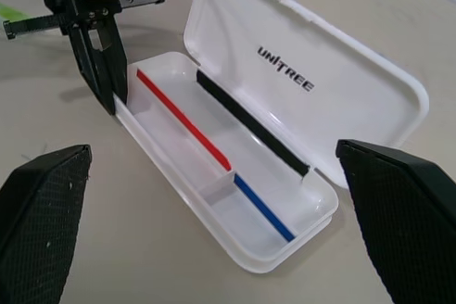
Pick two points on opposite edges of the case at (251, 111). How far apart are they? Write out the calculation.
True size: about 15.7 cm
Edges: (179, 192), (331, 25)
Size in the image = sqrt((331 - 179)^2 + (192 - 25)^2) = 226 px
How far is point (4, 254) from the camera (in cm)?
5.7
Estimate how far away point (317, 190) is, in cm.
27.0
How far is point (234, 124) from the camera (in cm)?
32.2
